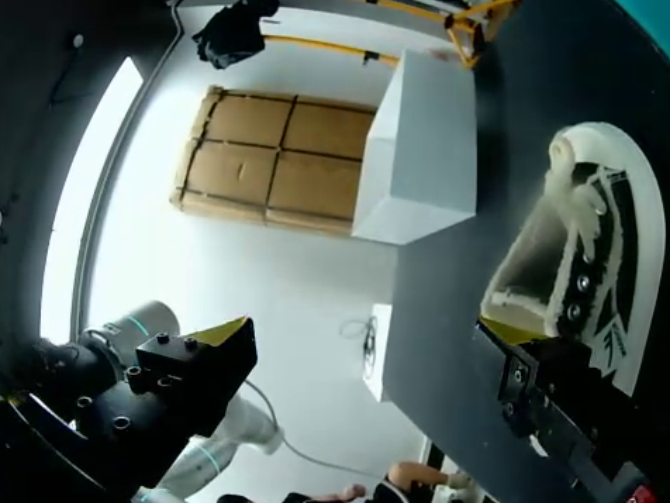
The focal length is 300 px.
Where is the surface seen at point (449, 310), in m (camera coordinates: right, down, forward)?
(0.185, 0.101, 0.457)

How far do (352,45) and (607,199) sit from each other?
228.5 centimetres

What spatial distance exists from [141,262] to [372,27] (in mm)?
2222

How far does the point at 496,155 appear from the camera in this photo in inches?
14.39

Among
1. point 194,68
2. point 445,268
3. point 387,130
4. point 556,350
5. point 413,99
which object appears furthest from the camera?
point 194,68

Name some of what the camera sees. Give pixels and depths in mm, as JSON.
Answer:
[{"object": "shoe", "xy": [598, 237], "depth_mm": 127}]

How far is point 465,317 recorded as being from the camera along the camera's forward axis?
0.401 m

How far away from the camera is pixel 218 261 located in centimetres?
162.0

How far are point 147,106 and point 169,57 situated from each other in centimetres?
50.6

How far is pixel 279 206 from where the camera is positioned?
5.075 ft

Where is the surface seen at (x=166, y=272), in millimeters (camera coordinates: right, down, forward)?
(-1016, 151, 1590)

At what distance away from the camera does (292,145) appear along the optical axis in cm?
159.4

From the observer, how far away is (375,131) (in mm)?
759

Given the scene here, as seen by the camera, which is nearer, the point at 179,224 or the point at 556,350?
the point at 556,350

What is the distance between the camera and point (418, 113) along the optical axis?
1.380 feet

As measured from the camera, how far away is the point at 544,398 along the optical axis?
0.183 ft

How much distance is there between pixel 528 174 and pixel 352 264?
4.529 ft

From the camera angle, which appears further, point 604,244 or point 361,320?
point 361,320
